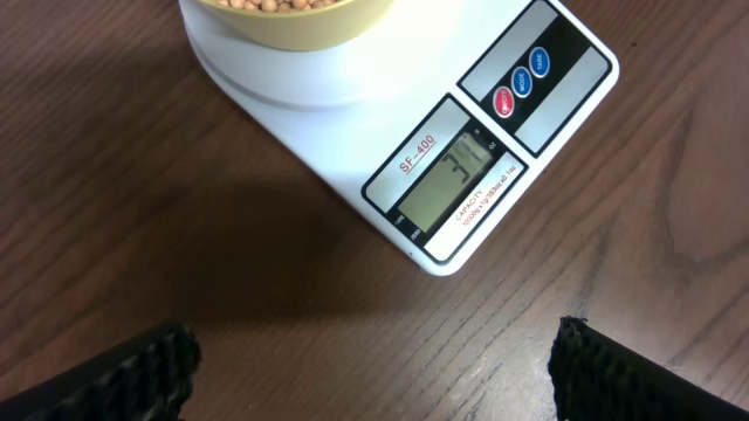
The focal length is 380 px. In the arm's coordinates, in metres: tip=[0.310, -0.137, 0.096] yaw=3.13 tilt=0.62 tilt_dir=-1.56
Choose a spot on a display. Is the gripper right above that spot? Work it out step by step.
Display: at (464, 163)
Going straight down, the gripper lands at: (378, 308)
Error right in the picture ≈ 0.042 m
Error up in the picture ≈ 0.072 m
Picture right, in the arm's axes = (cos(yaw), sin(yaw)) = (cos(3.13), sin(3.13)) = (-1.000, 0.012)
Picture up, in the arm's axes = (-sin(yaw), cos(yaw)) = (-0.012, -1.000)
Move = error right × picture right + error up × picture up = 0.042 × (-1.000, 0.012) + 0.072 × (-0.012, -1.000) = (-0.043, -0.071) m
New position = tip + move = (0.310, -0.137) + (-0.043, -0.071) = (0.267, -0.208) m
Length of the move = √((-0.043)² + (-0.071)²) = 0.083 m
Lined up (within 0.02 m)? 0.083 ≥ 0.02, so no
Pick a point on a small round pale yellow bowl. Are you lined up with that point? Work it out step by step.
Small round pale yellow bowl: at (318, 28)
Going straight down, the gripper lands at: (378, 308)
Error right in the picture ≈ -0.022 m
Error up in the picture ≈ 0.109 m
Picture right, in the arm's axes = (cos(yaw), sin(yaw)) = (cos(3.13), sin(3.13)) = (-1.000, 0.012)
Picture up, in the arm's axes = (-sin(yaw), cos(yaw)) = (-0.012, -1.000)
Move = error right × picture right + error up × picture up = -0.022 × (-1.000, 0.012) + 0.109 × (-0.012, -1.000) = (0.021, -0.109) m
New position = tip + move = (0.310, -0.137) + (0.021, -0.109) = (0.331, -0.246) m
Length of the move = √(0.021² + (-0.109)²) = 0.111 m
Lined up (within 0.02 m)? 0.111 ≥ 0.02, so no
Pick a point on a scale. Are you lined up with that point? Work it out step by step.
Scale: at (427, 112)
Going straight down, the gripper lands at: (378, 308)
Error right in the picture ≈ 0.024 m
Error up in the picture ≈ 0.096 m
Picture right, in the arm's axes = (cos(yaw), sin(yaw)) = (cos(3.13), sin(3.13)) = (-1.000, 0.012)
Picture up, in the arm's axes = (-sin(yaw), cos(yaw)) = (-0.012, -1.000)
Move = error right × picture right + error up × picture up = 0.024 × (-1.000, 0.012) + 0.096 × (-0.012, -1.000) = (-0.025, -0.096) m
New position = tip + move = (0.310, -0.137) + (-0.025, -0.096) = (0.285, -0.233) m
Length of the move = √((-0.025)² + (-0.096)²) = 0.099 m
Lined up (within 0.02 m)? 0.099 ≥ 0.02, so no
